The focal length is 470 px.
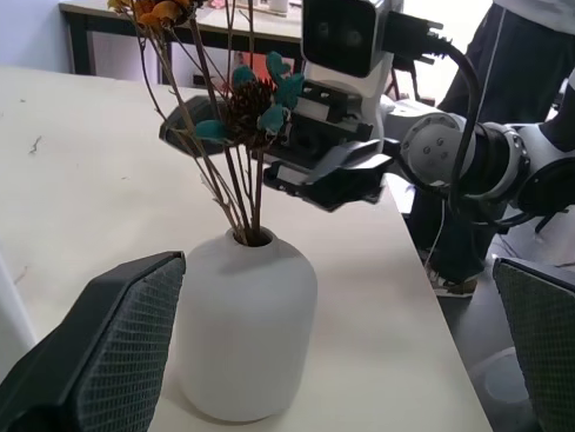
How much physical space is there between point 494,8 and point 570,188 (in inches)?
34.74

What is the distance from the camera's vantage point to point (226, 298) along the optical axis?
206 mm

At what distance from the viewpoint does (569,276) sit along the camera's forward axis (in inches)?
3.15

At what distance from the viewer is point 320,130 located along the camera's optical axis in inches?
9.39

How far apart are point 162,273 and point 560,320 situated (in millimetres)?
72

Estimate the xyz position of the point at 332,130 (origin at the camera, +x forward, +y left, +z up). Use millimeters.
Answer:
(241, -23, 44)

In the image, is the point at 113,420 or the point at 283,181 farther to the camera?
the point at 283,181

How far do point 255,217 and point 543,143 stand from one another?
0.27 meters

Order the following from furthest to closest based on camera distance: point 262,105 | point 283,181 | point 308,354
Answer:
point 308,354, point 283,181, point 262,105

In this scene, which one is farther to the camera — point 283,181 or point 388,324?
point 388,324

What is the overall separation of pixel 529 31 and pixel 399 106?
855 millimetres

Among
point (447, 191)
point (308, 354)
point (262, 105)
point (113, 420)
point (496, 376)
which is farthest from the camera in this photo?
point (496, 376)

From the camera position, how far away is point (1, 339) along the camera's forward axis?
0.20 m

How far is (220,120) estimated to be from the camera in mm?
179

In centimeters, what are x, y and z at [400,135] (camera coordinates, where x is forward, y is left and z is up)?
(34.8, -8.5, 6.0)

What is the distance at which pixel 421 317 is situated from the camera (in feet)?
1.07

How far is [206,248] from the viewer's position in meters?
0.23

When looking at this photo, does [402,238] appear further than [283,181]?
Yes

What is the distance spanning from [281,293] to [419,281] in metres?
0.19

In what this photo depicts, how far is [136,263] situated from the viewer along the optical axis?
0.09 metres

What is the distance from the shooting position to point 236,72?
173mm

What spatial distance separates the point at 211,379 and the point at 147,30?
0.501 feet

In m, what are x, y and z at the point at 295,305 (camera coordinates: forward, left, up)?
(0.212, -0.004, -0.041)
